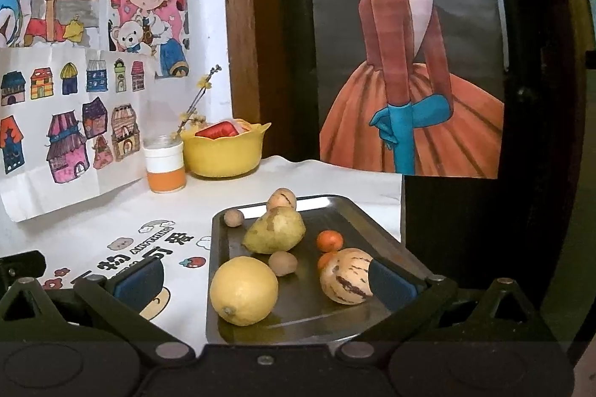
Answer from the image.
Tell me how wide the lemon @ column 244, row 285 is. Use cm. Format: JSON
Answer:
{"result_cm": 5.3}
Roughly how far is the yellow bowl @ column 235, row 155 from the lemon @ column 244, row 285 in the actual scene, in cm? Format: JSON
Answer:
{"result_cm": 43.4}
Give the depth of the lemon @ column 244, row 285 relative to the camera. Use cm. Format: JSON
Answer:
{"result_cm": 23.3}
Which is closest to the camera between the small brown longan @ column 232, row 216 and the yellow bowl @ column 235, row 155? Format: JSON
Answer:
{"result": "small brown longan"}
